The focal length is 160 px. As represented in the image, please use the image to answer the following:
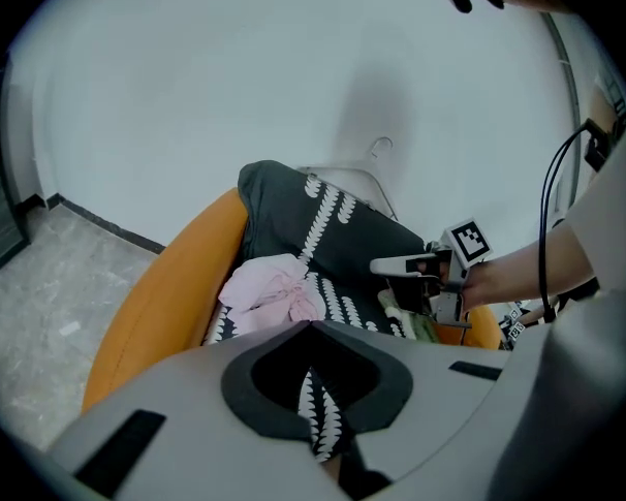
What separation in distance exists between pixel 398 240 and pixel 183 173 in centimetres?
82.3

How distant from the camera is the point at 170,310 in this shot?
0.156m

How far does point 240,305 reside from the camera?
0.313 meters

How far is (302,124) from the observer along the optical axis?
1.217 ft

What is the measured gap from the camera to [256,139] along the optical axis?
383mm

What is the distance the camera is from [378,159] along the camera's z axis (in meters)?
0.447

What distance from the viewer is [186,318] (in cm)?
17.3

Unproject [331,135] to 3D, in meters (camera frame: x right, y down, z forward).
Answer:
(0.056, -0.339, 0.397)

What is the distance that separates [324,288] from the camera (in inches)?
20.91

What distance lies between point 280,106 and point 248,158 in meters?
0.179

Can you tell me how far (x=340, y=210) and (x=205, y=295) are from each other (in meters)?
0.427

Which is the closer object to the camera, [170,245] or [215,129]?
[170,245]

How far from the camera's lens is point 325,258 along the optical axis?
53.9 cm

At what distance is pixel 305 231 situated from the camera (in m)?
0.486

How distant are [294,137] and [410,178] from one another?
426 mm

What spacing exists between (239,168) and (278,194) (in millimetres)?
166

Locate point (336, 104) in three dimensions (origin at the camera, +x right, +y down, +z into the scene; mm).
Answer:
(70, -414, 343)

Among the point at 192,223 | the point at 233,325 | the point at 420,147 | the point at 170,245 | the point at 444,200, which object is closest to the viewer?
the point at 170,245

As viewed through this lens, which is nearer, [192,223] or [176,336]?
[176,336]

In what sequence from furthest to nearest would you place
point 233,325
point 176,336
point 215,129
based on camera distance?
point 215,129, point 233,325, point 176,336

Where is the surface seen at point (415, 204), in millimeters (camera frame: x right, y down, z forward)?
(414, -185, 552)

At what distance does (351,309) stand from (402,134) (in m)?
0.603

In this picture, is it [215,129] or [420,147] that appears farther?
[420,147]
